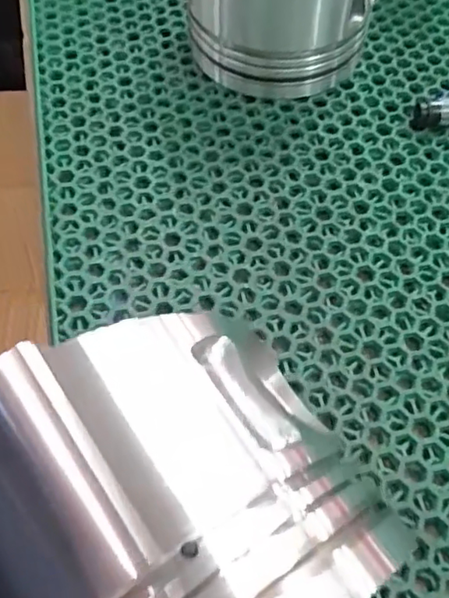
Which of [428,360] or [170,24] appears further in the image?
[170,24]

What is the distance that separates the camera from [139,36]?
1.252 feet

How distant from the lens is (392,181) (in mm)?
319

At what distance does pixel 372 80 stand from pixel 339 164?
7.1 cm

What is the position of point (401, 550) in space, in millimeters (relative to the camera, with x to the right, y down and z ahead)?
(73, 103, 230)

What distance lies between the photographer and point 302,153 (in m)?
0.331

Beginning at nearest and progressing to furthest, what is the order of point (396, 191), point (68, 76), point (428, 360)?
point (428, 360), point (396, 191), point (68, 76)

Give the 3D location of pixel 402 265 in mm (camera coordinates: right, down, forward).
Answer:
(92, -17, 295)

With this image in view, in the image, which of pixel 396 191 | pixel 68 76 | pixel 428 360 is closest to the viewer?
pixel 428 360

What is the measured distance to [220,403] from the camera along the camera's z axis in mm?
156

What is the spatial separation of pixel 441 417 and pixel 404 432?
19mm

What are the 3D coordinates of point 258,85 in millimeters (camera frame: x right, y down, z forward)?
(21, -127, 344)

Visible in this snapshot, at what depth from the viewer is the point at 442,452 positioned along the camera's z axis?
0.816 feet

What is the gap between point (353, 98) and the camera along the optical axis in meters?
0.351

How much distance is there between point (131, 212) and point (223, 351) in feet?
0.544

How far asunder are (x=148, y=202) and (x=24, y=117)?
62.1cm

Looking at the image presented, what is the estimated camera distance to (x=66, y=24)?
38.2 cm

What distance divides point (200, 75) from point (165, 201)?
96 mm

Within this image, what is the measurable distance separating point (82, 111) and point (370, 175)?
17.3 cm

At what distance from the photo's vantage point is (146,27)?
386 mm

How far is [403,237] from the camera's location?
30.3cm

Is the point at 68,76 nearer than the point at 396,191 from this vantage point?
No
